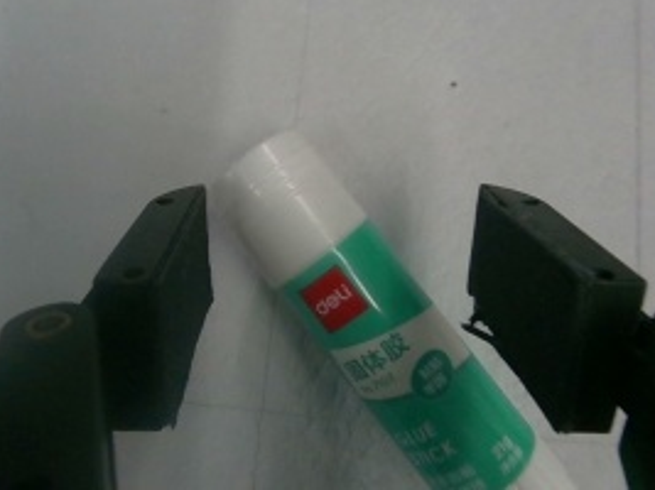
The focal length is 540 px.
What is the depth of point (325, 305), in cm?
10.4
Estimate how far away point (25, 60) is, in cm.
13.0
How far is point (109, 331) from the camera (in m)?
0.068
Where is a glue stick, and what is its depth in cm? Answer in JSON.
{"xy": [364, 354], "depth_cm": 10.3}
